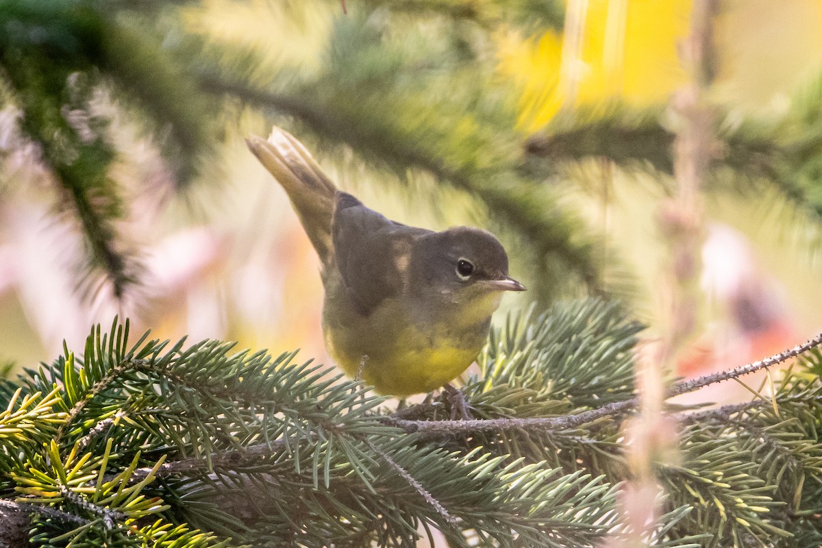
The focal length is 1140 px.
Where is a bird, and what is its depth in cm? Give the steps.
Location: (391, 281)
Edge pixels: (255, 136), (468, 417)
Apparent size = sqrt((468 - 255)^2 + (417 - 136)^2) = 353 px
True size ≈ 10.0 cm
Distance from the camera = focal length * true size / apparent size = 1140 * 10.0 / 353 = 32.3 cm
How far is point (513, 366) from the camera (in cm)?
26.4
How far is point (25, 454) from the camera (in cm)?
20.4
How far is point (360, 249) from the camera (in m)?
0.34
